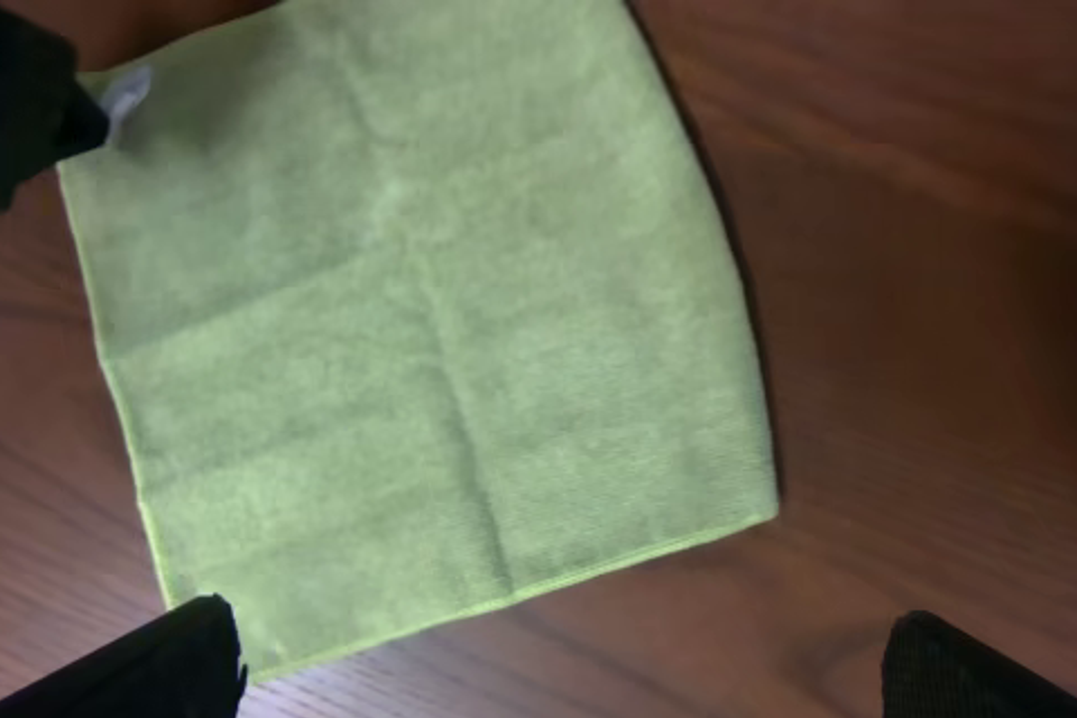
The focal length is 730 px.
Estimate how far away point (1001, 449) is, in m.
0.311
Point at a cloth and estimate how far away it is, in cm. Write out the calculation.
Pixel: (431, 360)
Edge pixels: (114, 389), (713, 207)
Size in pixels = √((713 − 114)² + (389 − 207)²) = 626 px
True size ≈ 28.8 cm
Depth = focal length × true size / size in pixels = 730 × 28.8 / 626 = 33.6 cm
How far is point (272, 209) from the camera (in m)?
0.342
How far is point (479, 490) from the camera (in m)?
0.321
